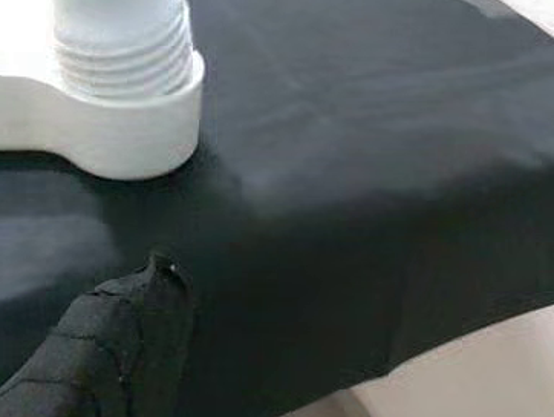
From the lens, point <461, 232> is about three hundred fourteen millimetres away.
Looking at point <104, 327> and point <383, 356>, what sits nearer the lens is point <104, 327>.
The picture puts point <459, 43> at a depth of four hundred sixteen millimetres.
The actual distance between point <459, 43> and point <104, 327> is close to three hundred eighty-seven millimetres.
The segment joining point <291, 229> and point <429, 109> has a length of one hundred twenty-nine millimetres.
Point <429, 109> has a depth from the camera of three hundred fifty-two millimetres.
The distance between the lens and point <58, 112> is two hundred fifty-seven millimetres.
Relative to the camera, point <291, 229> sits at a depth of two hundred seventy-six millimetres.
